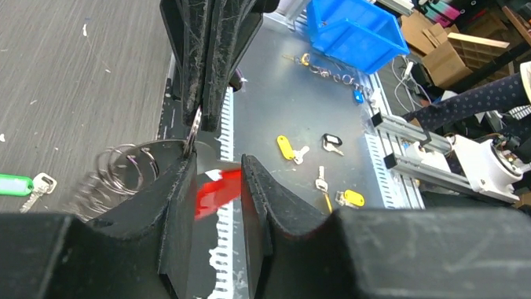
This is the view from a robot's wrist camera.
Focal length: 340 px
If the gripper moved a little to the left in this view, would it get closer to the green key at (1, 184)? Yes.
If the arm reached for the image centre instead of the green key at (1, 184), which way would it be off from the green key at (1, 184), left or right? Right.
